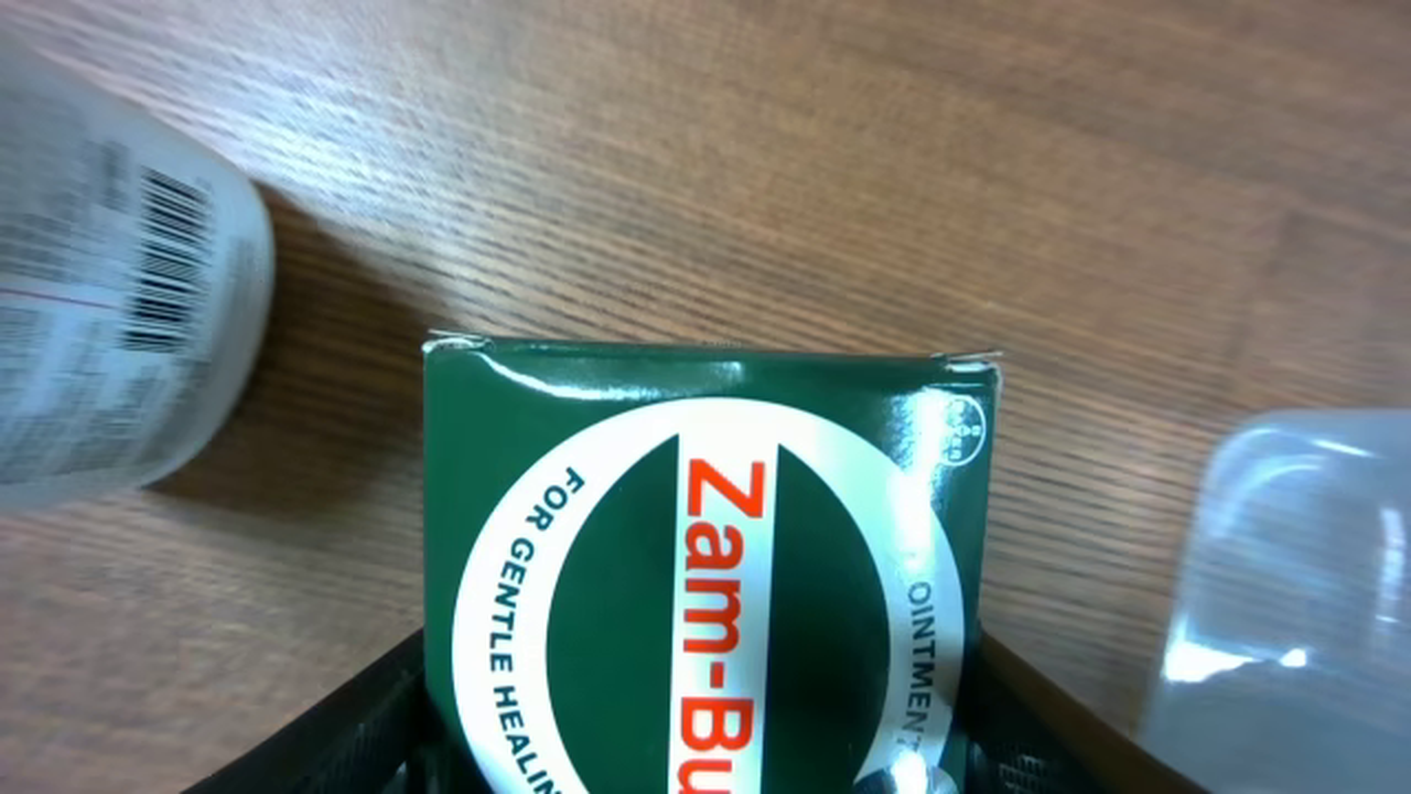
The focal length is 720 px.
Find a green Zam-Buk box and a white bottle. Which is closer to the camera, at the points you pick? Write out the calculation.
Green Zam-Buk box: at (708, 506), depth ~ 7.3 cm
White bottle: at (135, 219), depth ~ 9.6 cm
Depths: 7.3 < 9.6
Closer to the camera: green Zam-Buk box
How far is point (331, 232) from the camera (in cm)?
13.8
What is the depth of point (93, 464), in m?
0.10
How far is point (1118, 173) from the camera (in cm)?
15.2
